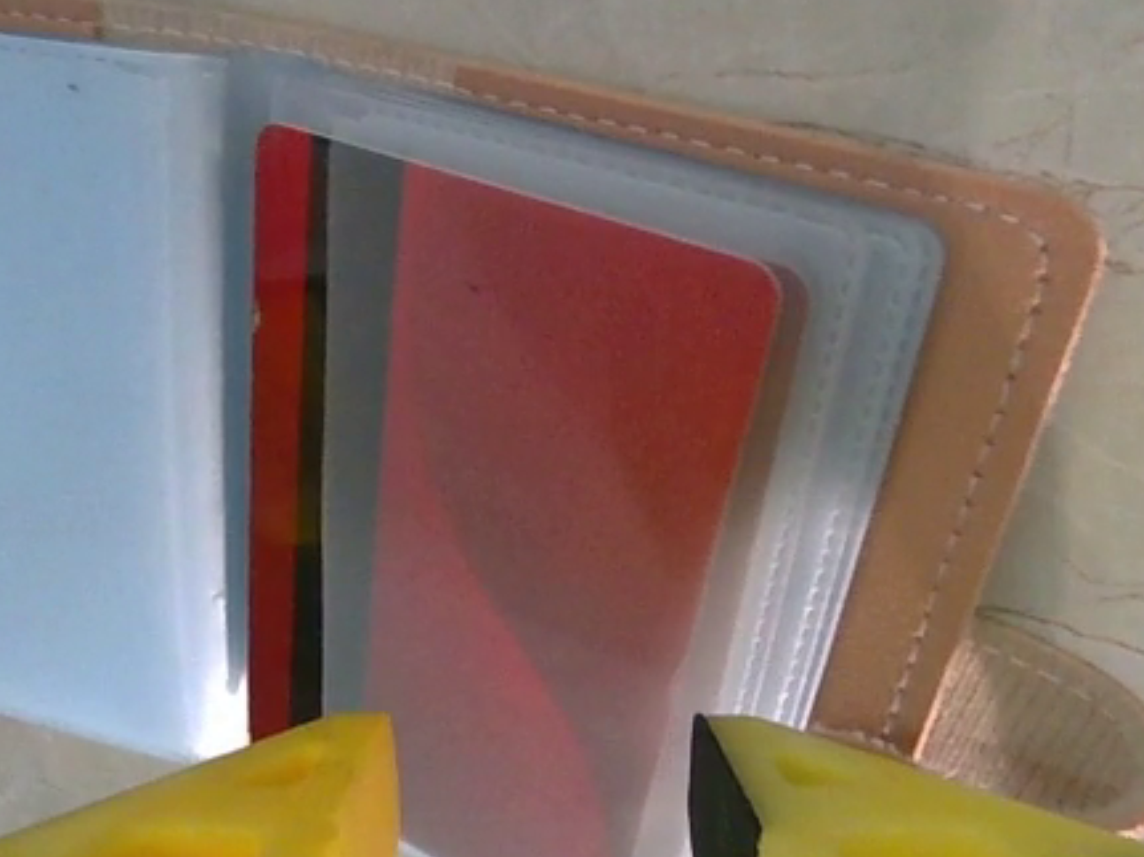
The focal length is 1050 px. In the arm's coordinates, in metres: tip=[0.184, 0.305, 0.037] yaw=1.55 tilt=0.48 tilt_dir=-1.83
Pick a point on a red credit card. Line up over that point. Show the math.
Red credit card: at (542, 531)
Where the gripper would land: (620, 663)
Error right in the image ≈ -0.008 m
Error up in the image ≈ 0.014 m
Image right, in the arm's axes = (cos(yaw), sin(yaw)) = (cos(1.55), sin(1.55)) = (0.021, 1.000)
Image up, in the arm's axes = (-sin(yaw), cos(yaw)) = (-1.000, 0.021)
Move = error right × image right + error up × image up = -0.008 × (0.021, 1.000) + 0.014 × (-1.000, 0.021) = (-0.014, -0.008) m
Goal = tip + move = (0.184, 0.305) + (-0.014, -0.008) = (0.170, 0.297) m
Distance to move = √((-0.014)² + (-0.008)²) = 0.016 m
Lined up already (within 0.02 m)? 0.016 < 0.02, so yes
